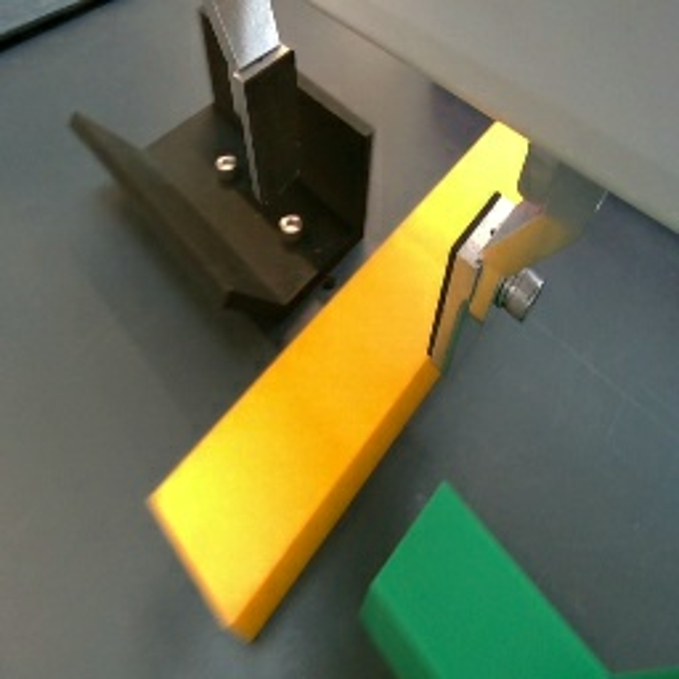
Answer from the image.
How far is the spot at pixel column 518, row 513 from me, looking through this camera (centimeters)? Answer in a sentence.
Along the camera's viewing axis, the spot at pixel column 518, row 513 is 15.8 centimeters out.
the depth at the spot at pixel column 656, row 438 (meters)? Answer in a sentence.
From the lens, the spot at pixel column 656, row 438 is about 0.172 meters away.
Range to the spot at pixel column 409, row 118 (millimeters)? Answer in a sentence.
From the lens, the spot at pixel column 409, row 118 is about 264 millimeters away.
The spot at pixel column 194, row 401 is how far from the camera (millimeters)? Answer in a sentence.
The spot at pixel column 194, row 401 lies at roughly 175 millimeters from the camera.
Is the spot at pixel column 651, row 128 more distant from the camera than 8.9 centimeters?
No.
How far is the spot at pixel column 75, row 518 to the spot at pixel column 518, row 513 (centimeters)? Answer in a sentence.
In the real scene, the spot at pixel column 75, row 518 and the spot at pixel column 518, row 513 are separated by 16.7 centimeters, point to point.
